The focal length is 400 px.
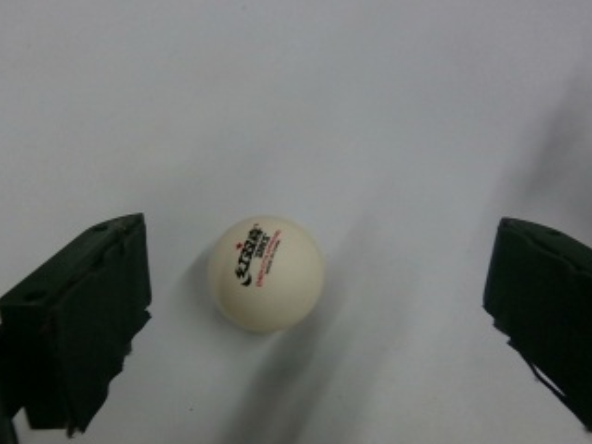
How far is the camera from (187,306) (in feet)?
0.490

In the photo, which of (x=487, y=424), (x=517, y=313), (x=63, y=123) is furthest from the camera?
(x=63, y=123)

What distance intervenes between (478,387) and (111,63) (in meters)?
0.221

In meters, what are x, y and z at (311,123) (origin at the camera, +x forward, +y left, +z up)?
(0.200, -0.008, 0.049)

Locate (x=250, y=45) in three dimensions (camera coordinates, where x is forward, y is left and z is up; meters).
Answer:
(0.220, 0.025, 0.098)

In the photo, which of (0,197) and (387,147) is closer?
(0,197)

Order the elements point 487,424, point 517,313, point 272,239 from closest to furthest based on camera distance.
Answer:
point 517,313, point 272,239, point 487,424

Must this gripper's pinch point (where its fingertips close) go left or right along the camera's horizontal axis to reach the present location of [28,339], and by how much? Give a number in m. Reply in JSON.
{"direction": "left", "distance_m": 0.048}

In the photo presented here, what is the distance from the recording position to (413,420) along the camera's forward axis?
0.143 m

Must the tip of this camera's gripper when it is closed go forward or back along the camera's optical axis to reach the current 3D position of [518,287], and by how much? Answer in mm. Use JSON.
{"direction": "back", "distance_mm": 27}

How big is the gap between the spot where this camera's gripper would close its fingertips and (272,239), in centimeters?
1.8

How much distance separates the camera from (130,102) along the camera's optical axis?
0.622 ft

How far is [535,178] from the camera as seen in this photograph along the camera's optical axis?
0.668 ft

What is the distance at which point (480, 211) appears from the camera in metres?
0.189

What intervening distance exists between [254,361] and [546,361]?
9.4 centimetres

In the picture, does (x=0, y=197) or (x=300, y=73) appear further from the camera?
(x=300, y=73)

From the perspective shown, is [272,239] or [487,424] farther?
[487,424]

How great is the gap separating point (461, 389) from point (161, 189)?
0.143 m

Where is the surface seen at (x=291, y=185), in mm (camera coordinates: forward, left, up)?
(181, 2, 16)

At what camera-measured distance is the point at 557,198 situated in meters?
0.200

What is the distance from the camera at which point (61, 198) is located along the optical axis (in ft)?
0.530

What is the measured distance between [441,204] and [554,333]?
0.382 ft

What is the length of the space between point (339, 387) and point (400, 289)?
4.7 cm

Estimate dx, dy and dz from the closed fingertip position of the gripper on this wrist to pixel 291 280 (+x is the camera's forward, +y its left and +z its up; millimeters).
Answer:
(9, 7, -11)

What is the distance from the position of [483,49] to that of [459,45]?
0.015 meters

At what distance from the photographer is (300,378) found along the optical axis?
0.143 metres

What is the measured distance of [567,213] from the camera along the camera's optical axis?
7.72 inches
